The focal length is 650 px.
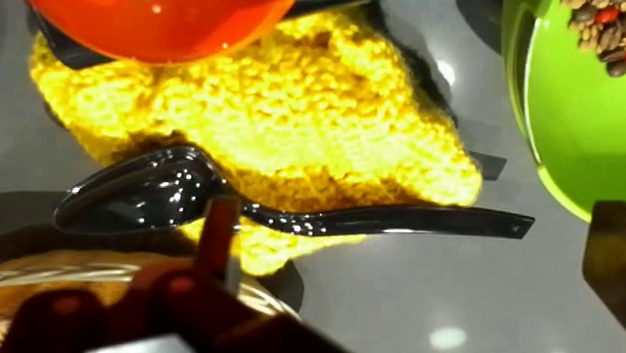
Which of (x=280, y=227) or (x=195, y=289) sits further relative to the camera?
(x=280, y=227)

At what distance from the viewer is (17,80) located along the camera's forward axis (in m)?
0.303

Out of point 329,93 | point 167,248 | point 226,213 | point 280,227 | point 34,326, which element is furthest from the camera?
point 167,248

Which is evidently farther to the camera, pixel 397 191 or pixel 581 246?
pixel 581 246

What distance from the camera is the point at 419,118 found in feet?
0.881

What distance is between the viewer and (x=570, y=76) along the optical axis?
285 mm

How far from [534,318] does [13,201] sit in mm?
345

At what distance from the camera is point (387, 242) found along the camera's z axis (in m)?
0.389

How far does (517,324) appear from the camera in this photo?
45.9 centimetres

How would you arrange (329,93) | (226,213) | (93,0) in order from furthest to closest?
(329,93), (93,0), (226,213)

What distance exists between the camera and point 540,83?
26.6 cm

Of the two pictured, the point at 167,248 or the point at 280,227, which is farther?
the point at 167,248

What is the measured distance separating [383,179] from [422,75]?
0.176ft

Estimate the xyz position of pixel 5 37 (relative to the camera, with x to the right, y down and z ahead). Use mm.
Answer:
(-139, -63, 287)

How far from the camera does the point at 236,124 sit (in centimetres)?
25.9

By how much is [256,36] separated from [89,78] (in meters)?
0.100

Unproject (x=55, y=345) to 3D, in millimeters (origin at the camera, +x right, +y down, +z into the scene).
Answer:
(-38, 25, 96)

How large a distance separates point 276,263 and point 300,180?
5.6 centimetres

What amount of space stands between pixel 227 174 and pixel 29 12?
0.373 feet

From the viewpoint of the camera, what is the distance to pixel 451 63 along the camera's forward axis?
306 millimetres

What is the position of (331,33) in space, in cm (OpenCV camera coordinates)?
(0.7, -5.7, 25.3)

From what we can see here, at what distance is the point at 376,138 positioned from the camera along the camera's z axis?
0.263m
